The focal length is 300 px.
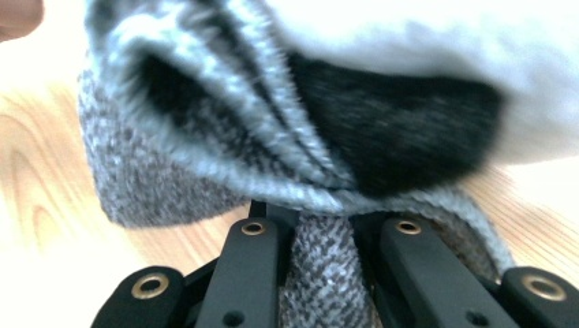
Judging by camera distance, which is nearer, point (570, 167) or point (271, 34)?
point (271, 34)

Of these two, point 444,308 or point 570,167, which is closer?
point 444,308

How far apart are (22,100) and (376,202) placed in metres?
0.248

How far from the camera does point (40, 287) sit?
5.44 inches

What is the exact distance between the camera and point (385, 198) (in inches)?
3.01

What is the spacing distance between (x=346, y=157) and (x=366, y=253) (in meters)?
0.026

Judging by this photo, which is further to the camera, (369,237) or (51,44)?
(51,44)

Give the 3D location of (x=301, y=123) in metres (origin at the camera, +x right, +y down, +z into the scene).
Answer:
(0.003, -0.009, 0.070)

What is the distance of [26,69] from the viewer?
220 millimetres

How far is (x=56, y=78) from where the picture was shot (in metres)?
0.213

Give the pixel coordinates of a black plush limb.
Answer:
(408,129)

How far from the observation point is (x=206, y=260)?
141mm

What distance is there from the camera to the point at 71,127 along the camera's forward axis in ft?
0.617

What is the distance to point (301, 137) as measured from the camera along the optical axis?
0.235 feet

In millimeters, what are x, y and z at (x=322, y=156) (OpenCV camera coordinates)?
(8, -2, 73)

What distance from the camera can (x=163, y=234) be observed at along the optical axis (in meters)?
0.149

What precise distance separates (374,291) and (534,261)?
0.109 metres

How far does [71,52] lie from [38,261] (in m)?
0.164
